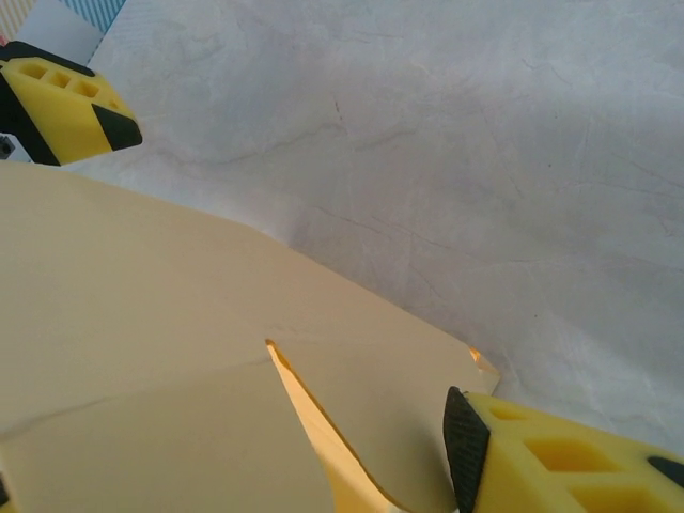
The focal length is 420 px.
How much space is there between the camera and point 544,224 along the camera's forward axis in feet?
0.623

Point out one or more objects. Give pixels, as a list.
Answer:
- card [160, 320]

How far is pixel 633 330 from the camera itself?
0.524ft

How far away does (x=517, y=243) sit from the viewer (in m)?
0.194

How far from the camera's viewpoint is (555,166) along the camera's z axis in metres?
0.195

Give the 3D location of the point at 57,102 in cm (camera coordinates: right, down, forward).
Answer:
(-13.8, -7.7, 20.5)

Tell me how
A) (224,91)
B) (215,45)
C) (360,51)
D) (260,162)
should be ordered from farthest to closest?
1. (215,45)
2. (224,91)
3. (260,162)
4. (360,51)

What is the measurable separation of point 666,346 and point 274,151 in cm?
25.7

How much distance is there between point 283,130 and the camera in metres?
0.313

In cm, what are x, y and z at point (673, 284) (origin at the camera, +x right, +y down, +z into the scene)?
(12.7, 1.0, 15.7)

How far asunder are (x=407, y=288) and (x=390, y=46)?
0.551ft

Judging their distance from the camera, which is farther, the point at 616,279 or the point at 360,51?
the point at 360,51

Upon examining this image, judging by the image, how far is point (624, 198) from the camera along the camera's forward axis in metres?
0.175

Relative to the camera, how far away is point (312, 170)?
11.15 inches

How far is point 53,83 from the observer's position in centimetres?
20.7

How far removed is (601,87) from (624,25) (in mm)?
33

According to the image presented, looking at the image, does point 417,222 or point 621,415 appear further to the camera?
point 417,222

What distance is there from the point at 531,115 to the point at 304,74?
7.09 inches
